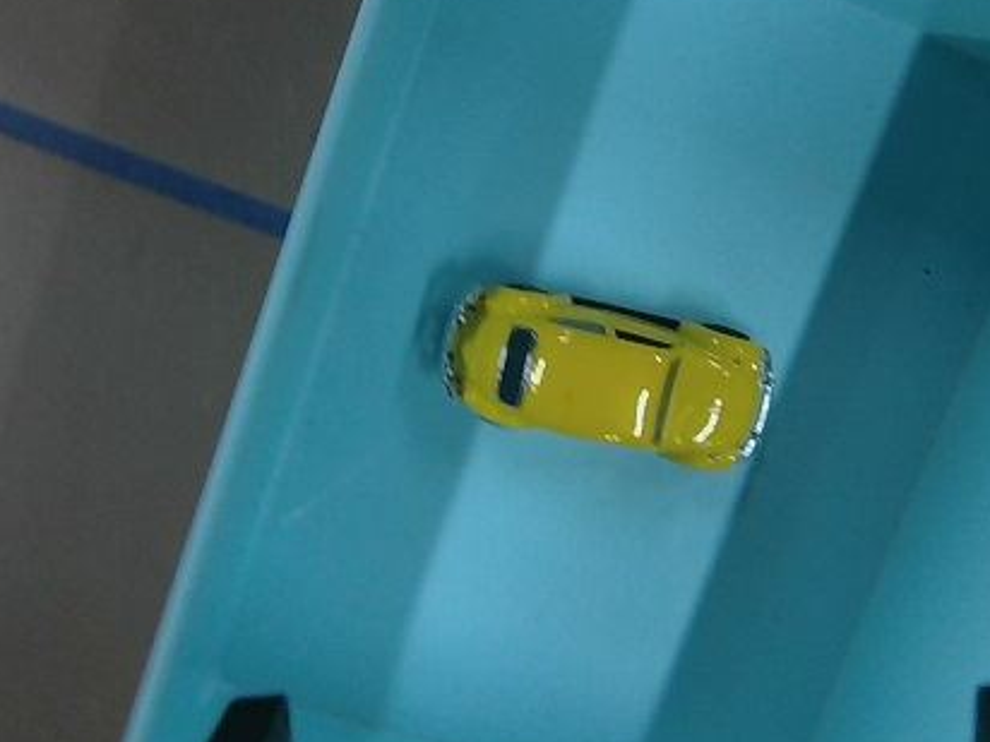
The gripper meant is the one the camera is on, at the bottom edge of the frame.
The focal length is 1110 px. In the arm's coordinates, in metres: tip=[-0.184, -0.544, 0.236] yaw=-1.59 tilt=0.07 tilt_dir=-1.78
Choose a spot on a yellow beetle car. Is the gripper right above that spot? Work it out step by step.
Yellow beetle car: pixel (563, 363)
Spot straight below the gripper: (542, 424)
Error right in the picture ≈ 0.007 m
Error up in the picture ≈ 0.020 m
Picture right, in the arm's axes = (cos(yaw), sin(yaw)) = (cos(-1.59), sin(-1.59)) = (-0.019, -1.000)
Picture up, in the arm's axes = (-sin(yaw), cos(yaw)) = (1.000, -0.019)
Move = error right × picture right + error up × picture up = 0.007 × (-0.019, -1.000) + 0.020 × (1.000, -0.019) = (0.020, -0.007) m
Target = tip + move = (-0.184, -0.544) + (0.020, -0.007) = (-0.164, -0.551) m
Distance to move = √(0.020² + (-0.007)²) = 0.021 m
Lined up (within 0.02 m)? 0.021 ≥ 0.02, so no
